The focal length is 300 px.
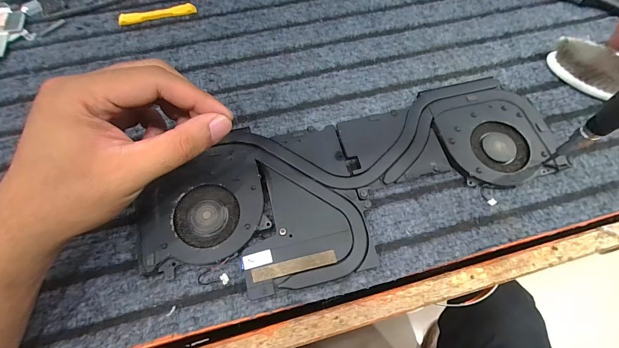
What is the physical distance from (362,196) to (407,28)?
20.6 centimetres

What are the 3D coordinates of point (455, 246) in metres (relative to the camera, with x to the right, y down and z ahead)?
(0.112, 0.056, 0.233)

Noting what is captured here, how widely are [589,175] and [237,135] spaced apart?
0.303 meters

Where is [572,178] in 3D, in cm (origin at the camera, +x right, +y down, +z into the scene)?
(22.3, 0.4, 25.7)

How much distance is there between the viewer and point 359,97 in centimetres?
28.9

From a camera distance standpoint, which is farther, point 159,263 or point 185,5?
point 185,5

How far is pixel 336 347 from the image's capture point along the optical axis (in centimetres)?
87.4

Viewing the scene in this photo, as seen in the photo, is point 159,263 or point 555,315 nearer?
point 159,263

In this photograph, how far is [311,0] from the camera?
1.125 feet

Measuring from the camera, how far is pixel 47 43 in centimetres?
31.1

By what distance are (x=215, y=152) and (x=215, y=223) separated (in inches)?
2.28

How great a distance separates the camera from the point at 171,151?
0.171m

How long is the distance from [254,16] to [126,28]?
0.135 m

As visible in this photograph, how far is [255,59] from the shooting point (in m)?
0.307

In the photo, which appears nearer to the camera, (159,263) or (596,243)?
(159,263)

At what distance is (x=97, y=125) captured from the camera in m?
0.158

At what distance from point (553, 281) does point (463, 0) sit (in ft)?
3.148

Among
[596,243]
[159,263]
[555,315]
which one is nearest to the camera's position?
[159,263]

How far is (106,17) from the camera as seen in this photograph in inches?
12.90

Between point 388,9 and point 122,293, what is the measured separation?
1.212 ft

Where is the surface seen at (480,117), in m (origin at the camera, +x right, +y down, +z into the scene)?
(0.152, -0.050, 0.269)

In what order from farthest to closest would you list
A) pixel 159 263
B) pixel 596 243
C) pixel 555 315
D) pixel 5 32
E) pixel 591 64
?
pixel 555 315, pixel 5 32, pixel 591 64, pixel 596 243, pixel 159 263

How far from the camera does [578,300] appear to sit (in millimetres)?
900
